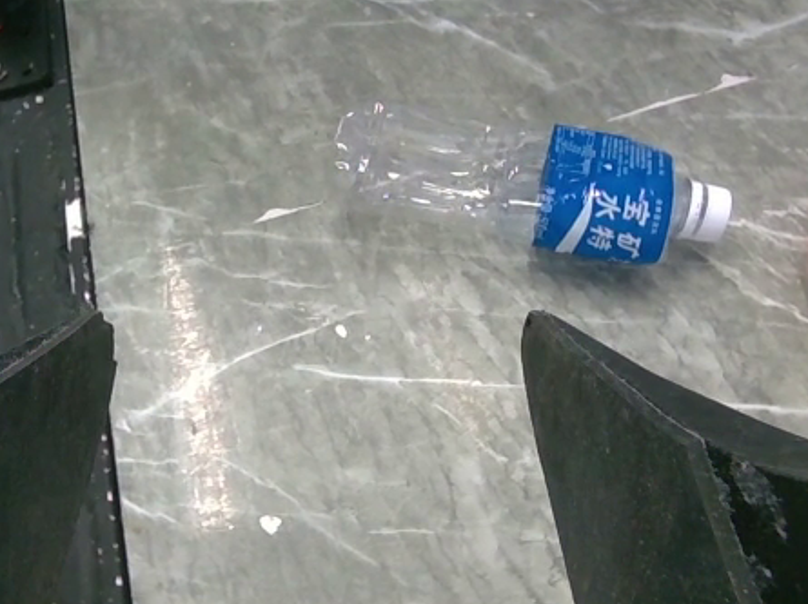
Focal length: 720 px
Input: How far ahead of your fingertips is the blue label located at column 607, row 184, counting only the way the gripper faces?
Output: 0.175 meters
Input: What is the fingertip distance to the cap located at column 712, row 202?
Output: 0.295 meters
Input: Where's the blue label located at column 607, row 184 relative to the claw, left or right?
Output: right
